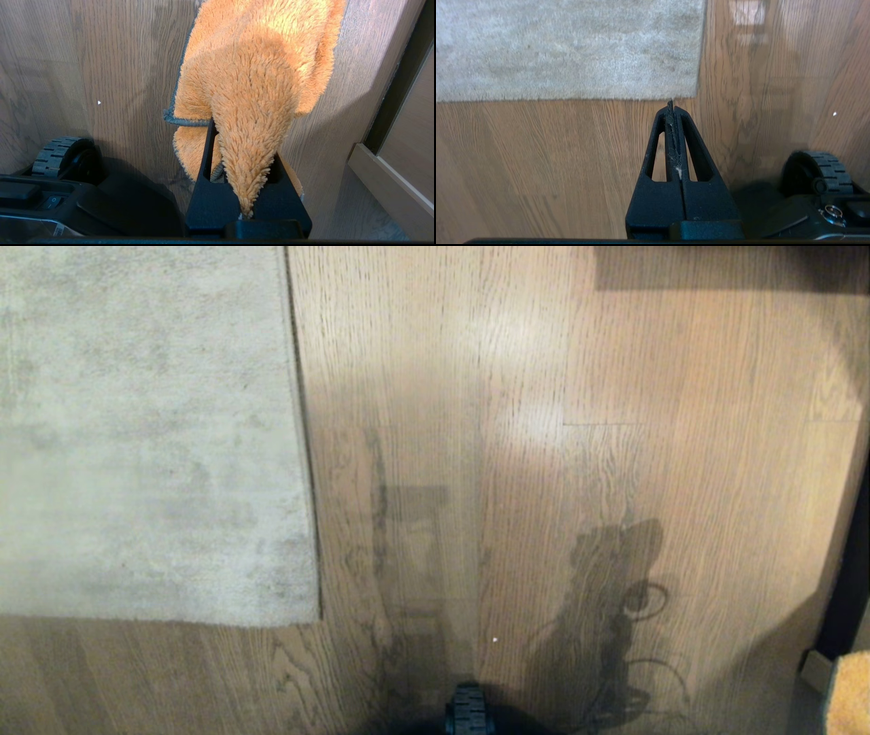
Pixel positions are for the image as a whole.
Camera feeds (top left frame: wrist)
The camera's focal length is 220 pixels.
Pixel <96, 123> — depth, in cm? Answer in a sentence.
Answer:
Along the camera's viewing axis, pixel <96, 123> is 50.5 cm out.
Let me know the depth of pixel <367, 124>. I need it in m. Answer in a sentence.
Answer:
The range from the camera to pixel <367, 124> is 0.498 m.
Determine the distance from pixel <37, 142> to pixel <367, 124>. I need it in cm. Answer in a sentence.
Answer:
The segment joining pixel <37, 142> and pixel <367, 124> has a length of 79.3 cm.
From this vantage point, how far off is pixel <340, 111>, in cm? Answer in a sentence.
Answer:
The estimated depth of pixel <340, 111> from the camera is 48.1 cm.
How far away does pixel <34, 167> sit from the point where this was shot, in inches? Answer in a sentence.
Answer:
From the lens, pixel <34, 167> is about 16.0 in away.
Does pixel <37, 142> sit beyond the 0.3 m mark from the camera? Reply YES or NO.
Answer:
YES
